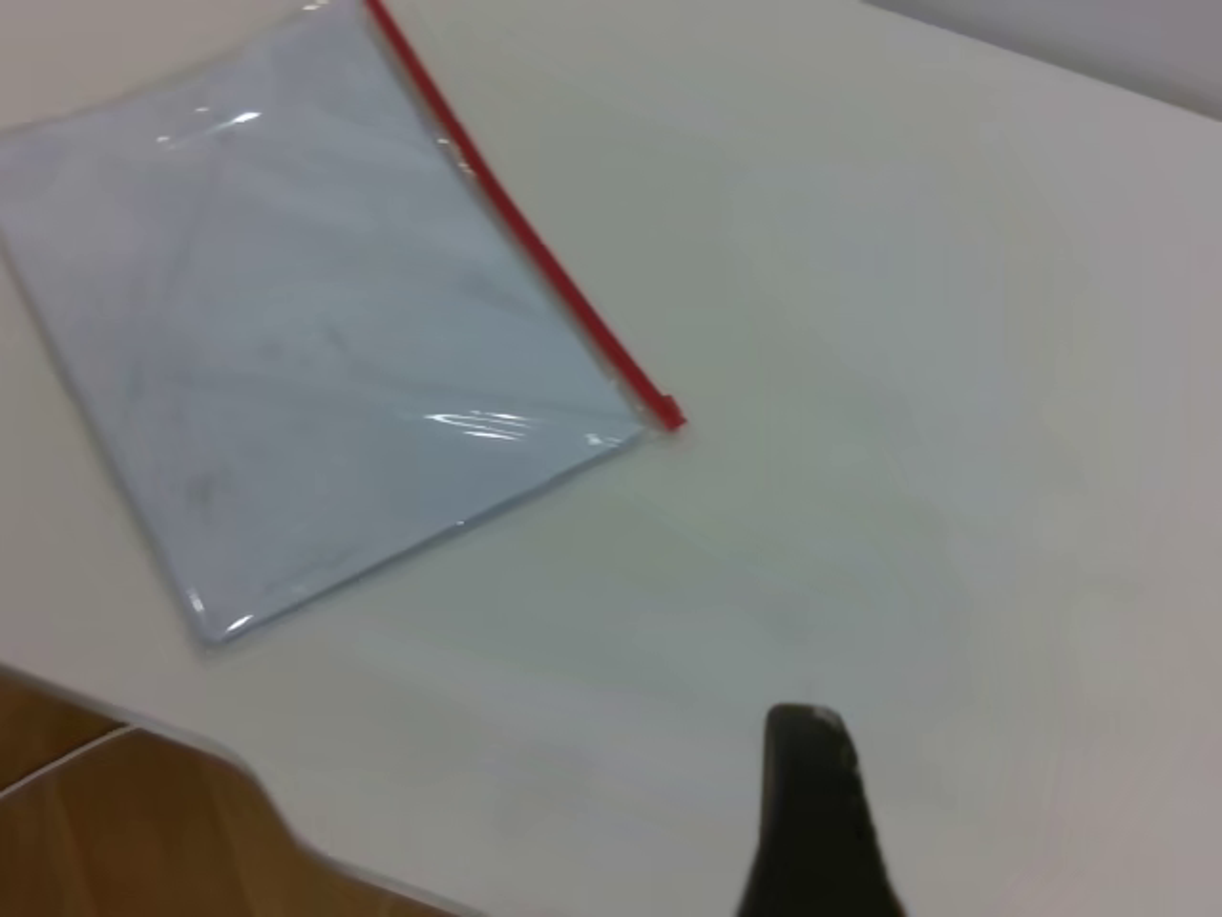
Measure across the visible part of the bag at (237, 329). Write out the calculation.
True size ≈ 23.0 cm
Endpoints: (80, 404), (508, 202)
Size in pixels = √((508 − 80)² + (404 − 202)²) = 473 px
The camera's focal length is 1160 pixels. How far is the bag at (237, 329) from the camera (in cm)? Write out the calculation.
Distance from the camera = focal length × true size / size in pixels = 1160 × 23.0 / 473 = 56.4 cm
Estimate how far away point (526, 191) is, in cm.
61.5
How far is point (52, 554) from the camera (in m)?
0.482
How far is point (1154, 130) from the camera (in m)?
0.704
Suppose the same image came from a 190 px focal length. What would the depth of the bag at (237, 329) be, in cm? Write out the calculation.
Distance from the camera = focal length × true size / size in pixels = 190 × 23.0 / 473 = 9.2 cm
